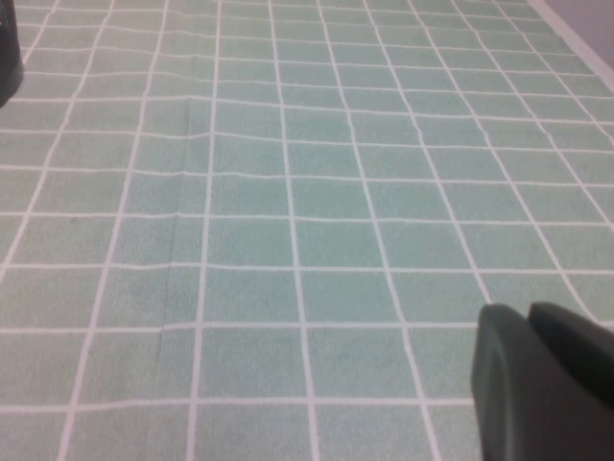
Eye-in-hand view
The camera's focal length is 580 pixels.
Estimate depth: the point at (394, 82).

49.2 centimeters from the camera.

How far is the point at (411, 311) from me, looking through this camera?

About 30.5 centimeters from the camera.

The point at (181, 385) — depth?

Depth: 25.8 centimeters.

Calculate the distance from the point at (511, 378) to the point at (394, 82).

Best guess: 43.4 centimeters.

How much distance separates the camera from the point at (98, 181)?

I'd estimate 35.9 centimeters.

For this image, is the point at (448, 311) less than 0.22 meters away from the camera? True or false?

false

